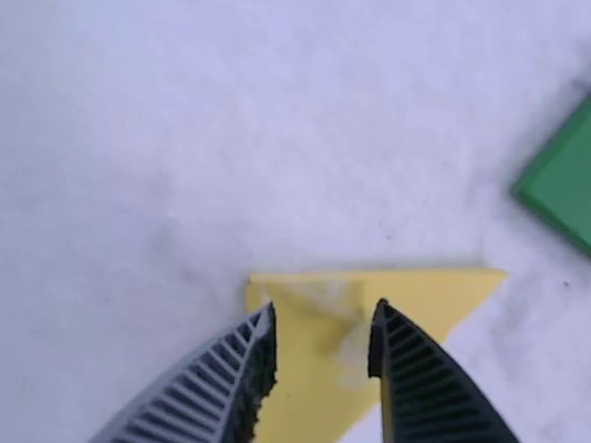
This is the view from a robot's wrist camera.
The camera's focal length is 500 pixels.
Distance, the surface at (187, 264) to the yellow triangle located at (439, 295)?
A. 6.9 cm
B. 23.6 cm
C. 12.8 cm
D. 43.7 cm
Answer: A.
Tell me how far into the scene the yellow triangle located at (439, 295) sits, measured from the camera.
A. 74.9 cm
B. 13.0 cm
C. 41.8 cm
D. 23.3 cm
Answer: B.
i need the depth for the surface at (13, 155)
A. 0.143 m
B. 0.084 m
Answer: A.
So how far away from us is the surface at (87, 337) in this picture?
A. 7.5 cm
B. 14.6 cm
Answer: B.
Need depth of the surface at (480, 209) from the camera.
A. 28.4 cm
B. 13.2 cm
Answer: B.
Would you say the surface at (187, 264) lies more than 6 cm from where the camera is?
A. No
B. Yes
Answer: B.
